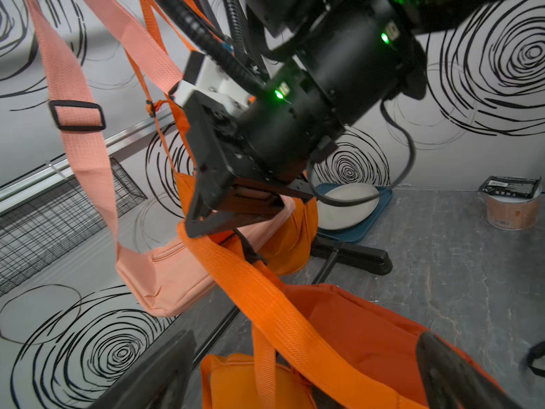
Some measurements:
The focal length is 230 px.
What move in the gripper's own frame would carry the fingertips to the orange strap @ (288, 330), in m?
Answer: left: 0.013, down: 0.060, forward: 0.048
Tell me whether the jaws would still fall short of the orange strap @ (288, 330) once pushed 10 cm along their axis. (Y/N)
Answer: N.
